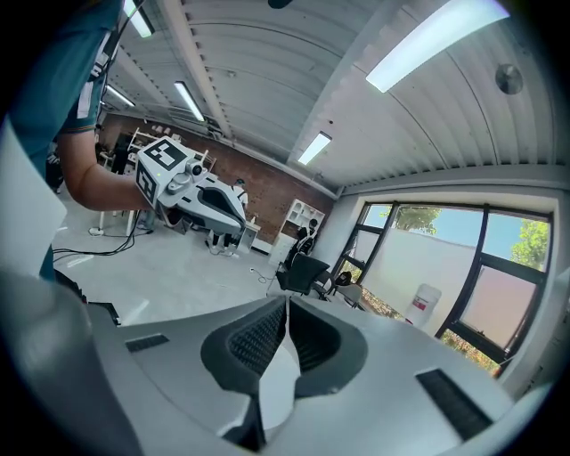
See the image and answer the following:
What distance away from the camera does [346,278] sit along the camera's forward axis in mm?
2872

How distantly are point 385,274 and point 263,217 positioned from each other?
3736 millimetres

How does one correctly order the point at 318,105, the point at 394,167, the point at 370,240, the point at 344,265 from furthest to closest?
1. the point at 344,265
2. the point at 370,240
3. the point at 394,167
4. the point at 318,105

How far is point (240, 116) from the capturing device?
267.7 cm

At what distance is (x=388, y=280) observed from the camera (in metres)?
2.177

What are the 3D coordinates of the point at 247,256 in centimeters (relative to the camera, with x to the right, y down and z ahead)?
(-113.0, 79.7, 370.2)

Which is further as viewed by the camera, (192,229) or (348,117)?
(192,229)

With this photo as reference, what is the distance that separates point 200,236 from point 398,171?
4.979 meters

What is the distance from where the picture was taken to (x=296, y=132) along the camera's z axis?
263.0cm

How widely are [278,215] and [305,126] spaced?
9.454ft

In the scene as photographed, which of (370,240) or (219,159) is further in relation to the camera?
(219,159)

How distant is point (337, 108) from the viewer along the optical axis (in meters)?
1.547

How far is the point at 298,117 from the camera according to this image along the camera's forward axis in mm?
2116

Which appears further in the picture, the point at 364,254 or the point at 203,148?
the point at 203,148

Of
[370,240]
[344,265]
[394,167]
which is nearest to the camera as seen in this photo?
[394,167]

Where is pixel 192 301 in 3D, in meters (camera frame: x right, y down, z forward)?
(-1.212, 0.947, 1.403)

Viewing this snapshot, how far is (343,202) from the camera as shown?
13.946 ft

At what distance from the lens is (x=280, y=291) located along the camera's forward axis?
2655 millimetres

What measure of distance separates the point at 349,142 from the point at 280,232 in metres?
3.196

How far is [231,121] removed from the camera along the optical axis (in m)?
3.062

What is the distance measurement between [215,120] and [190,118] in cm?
98.2

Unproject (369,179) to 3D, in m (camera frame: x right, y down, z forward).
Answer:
(2.118, -1.254, 3.054)

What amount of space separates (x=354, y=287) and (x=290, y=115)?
3562 millimetres
